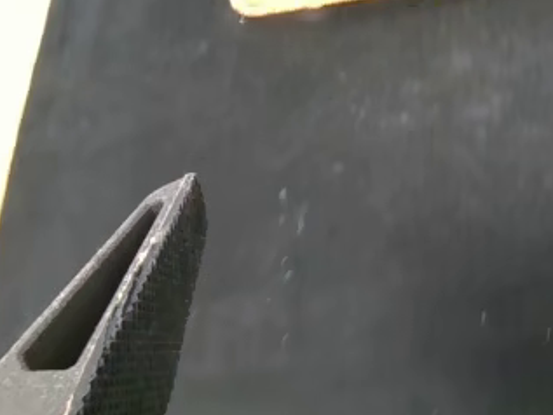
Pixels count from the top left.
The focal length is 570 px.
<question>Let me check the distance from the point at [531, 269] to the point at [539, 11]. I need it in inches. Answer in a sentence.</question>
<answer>The real-world distance between the point at [531, 269] and the point at [539, 11] is approximately 8.7 inches.</answer>
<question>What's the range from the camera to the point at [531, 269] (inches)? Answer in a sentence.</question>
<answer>The distance between the camera and the point at [531, 269] comes out to 12.4 inches.</answer>
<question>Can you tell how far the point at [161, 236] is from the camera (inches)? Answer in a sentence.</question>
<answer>The depth of the point at [161, 236] is 4.1 inches.</answer>
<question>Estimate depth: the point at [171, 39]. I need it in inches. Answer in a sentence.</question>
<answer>The point at [171, 39] is at a depth of 19.6 inches.</answer>
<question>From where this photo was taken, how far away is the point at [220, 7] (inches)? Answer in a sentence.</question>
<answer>From where the picture was taken, the point at [220, 7] is about 19.9 inches away.</answer>
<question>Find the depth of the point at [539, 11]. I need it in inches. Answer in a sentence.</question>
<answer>Measured from the camera, the point at [539, 11] is 16.2 inches away.</answer>
